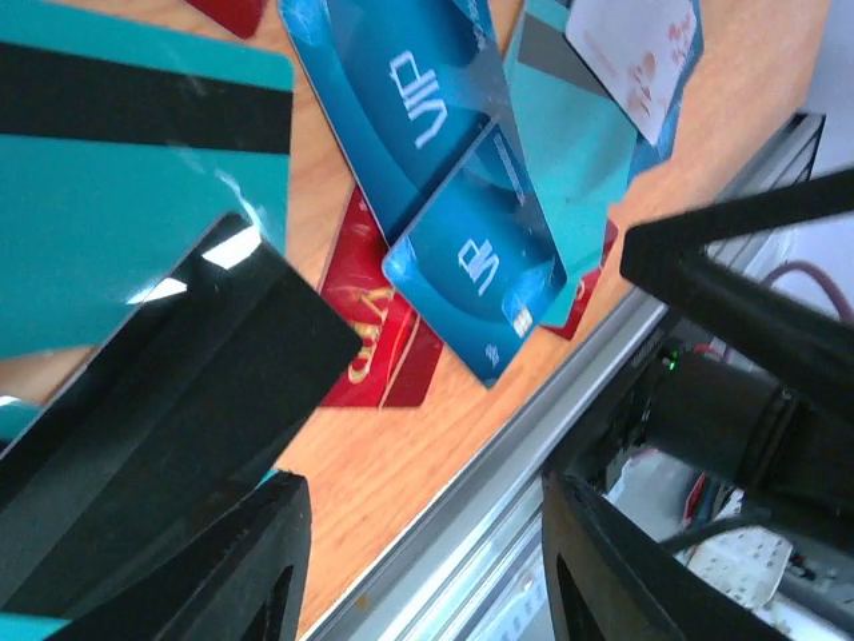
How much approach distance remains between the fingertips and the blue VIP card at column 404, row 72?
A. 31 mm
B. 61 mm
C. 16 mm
B. 61 mm
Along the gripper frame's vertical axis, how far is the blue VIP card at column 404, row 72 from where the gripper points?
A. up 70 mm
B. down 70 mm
A. up 70 mm
